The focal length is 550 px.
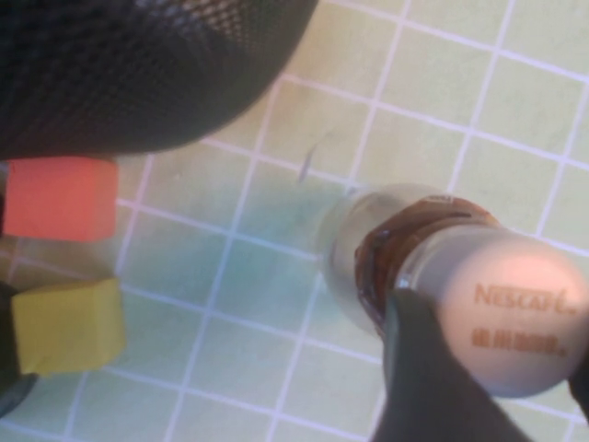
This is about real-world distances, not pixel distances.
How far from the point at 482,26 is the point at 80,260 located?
23.3cm

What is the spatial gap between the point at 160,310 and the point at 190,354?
0.03 m

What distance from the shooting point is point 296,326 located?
282 millimetres

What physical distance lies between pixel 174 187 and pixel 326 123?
8.3 cm

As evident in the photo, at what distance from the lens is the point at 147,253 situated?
0.28m

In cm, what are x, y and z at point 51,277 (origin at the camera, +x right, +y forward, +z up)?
(-11.8, 28.0, -2.5)

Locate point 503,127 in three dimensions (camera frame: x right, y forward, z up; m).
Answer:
(0.108, 0.279, 0.050)

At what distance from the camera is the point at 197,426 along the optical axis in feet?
0.92

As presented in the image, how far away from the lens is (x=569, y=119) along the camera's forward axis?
279 mm

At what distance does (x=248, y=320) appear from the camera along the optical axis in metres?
0.28

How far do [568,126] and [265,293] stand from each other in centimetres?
17.3

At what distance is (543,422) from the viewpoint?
11.13 inches

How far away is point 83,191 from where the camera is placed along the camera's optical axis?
0.24 metres

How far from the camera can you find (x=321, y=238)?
0.28 meters

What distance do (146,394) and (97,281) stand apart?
0.06m

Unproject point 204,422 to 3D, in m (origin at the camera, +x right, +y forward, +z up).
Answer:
(-0.041, 0.280, -0.098)

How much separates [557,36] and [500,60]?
0.03m

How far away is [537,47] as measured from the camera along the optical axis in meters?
0.28
